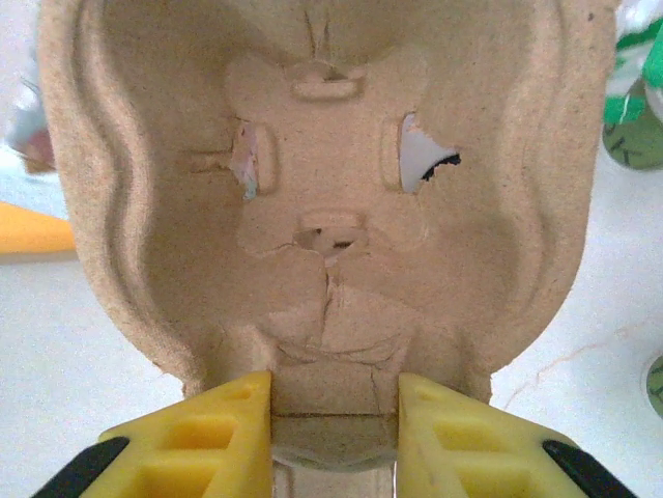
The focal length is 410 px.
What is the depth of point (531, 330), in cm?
8.7
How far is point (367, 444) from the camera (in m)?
0.093
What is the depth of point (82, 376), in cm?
42.6
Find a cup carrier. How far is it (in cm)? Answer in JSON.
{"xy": [332, 176], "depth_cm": 11.5}
